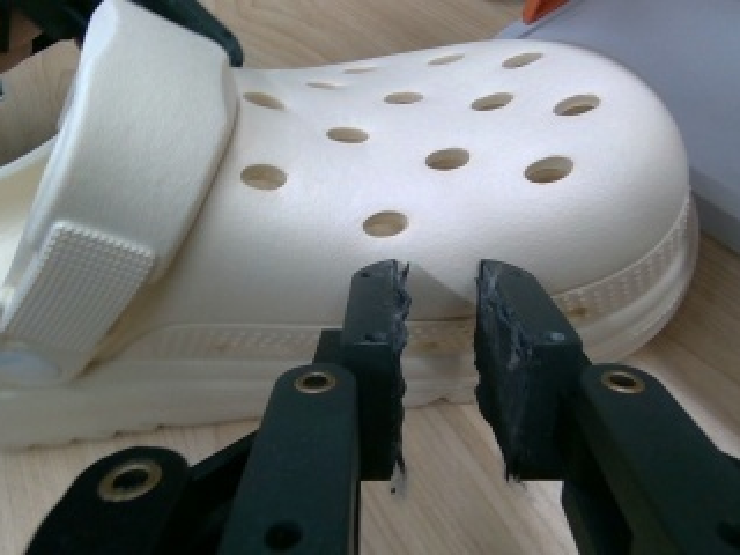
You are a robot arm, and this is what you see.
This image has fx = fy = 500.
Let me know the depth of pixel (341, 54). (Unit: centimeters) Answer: around 26.1 cm
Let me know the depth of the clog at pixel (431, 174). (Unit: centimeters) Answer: around 9.8 cm
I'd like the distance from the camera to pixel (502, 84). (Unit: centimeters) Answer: around 11.9 cm
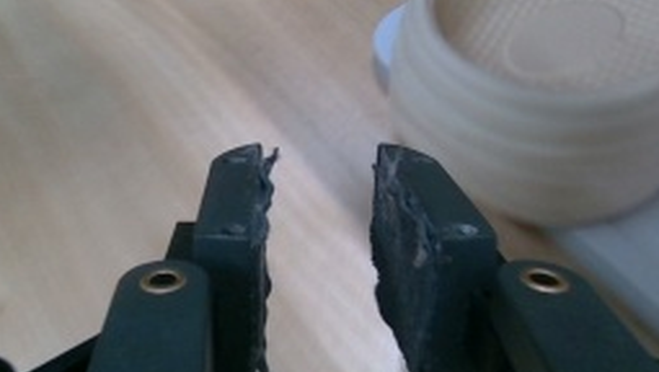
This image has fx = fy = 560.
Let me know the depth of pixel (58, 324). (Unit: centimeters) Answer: around 18.0 cm
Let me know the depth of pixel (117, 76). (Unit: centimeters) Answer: around 23.7 cm
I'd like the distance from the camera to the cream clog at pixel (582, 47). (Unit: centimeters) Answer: around 16.5 cm
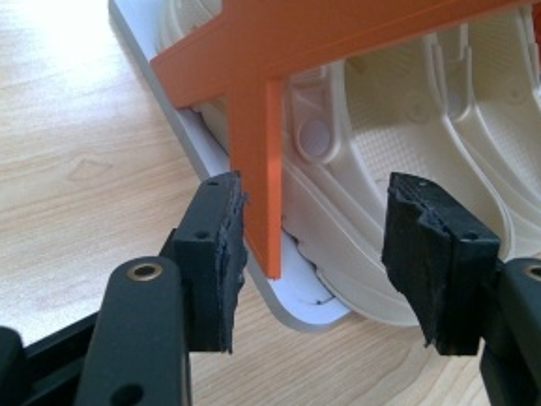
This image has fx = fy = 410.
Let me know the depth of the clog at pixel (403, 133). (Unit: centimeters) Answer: around 22.2 cm
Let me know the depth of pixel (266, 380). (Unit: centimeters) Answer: around 17.8 cm
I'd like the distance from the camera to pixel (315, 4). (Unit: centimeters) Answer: around 12.1 cm
